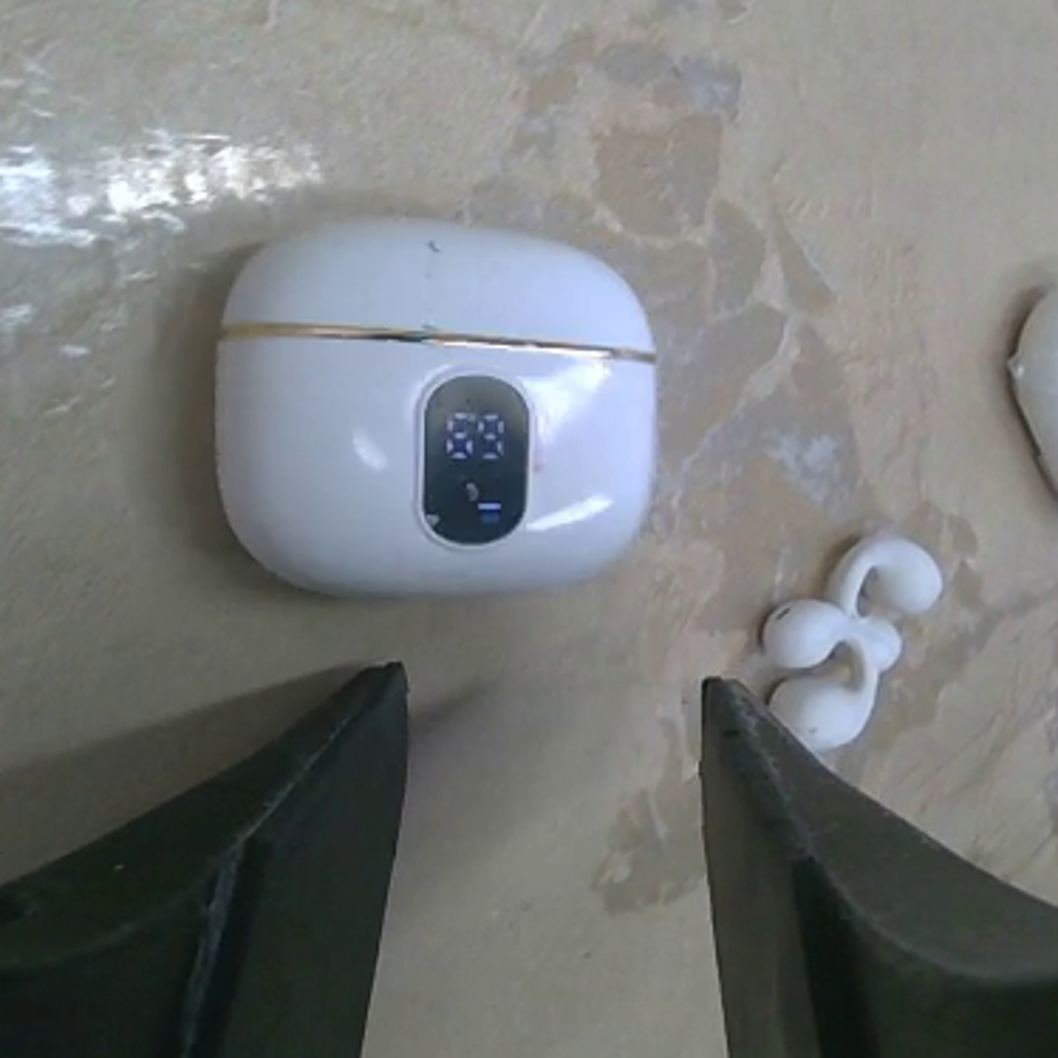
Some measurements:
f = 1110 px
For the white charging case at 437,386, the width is 2.1 inches.
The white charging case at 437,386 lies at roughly 4.9 inches from the camera.
